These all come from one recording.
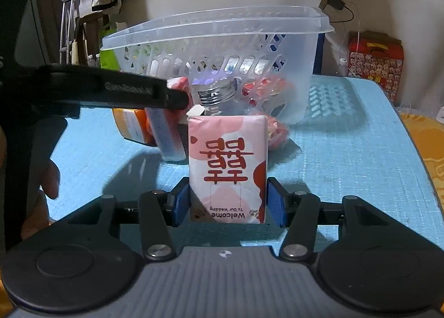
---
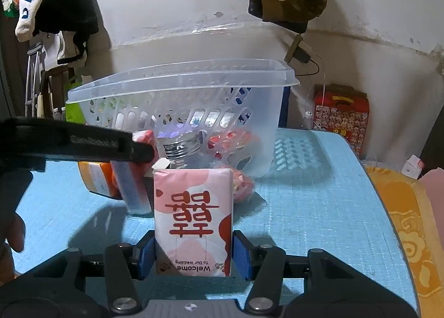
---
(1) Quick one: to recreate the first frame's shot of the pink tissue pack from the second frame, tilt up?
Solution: no
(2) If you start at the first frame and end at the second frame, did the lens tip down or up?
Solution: up
